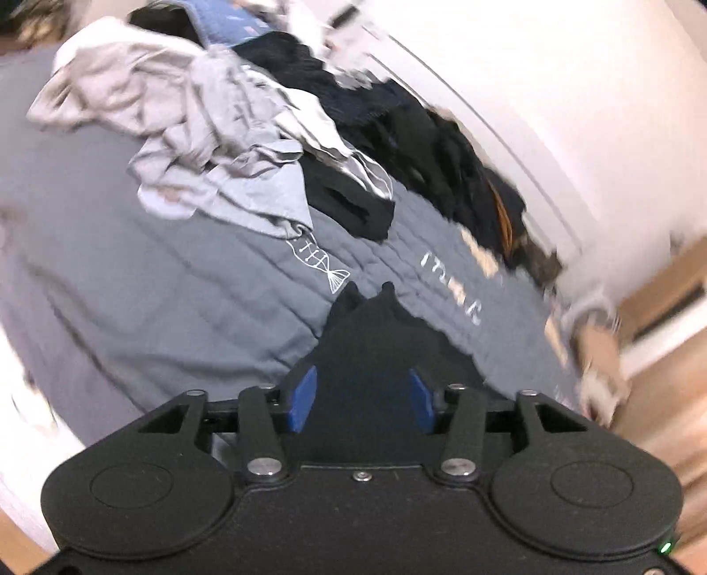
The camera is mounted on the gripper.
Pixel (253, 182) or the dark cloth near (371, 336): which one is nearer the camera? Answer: dark cloth near (371, 336)
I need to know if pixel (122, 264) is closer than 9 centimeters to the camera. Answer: no
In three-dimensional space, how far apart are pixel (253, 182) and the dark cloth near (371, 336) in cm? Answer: 23.6
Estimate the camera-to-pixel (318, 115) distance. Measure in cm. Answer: 55.8
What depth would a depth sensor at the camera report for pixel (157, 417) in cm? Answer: 7.7
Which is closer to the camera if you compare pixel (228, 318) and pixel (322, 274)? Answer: pixel (228, 318)
